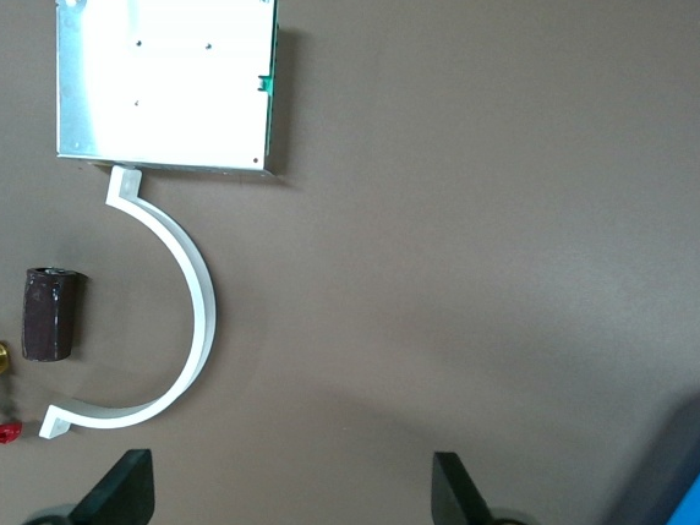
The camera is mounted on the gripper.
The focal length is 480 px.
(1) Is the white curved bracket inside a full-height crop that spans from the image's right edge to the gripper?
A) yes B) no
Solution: B)
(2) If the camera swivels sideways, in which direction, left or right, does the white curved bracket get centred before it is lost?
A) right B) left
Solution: B)
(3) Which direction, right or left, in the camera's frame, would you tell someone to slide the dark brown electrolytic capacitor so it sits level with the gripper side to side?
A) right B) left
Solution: A)
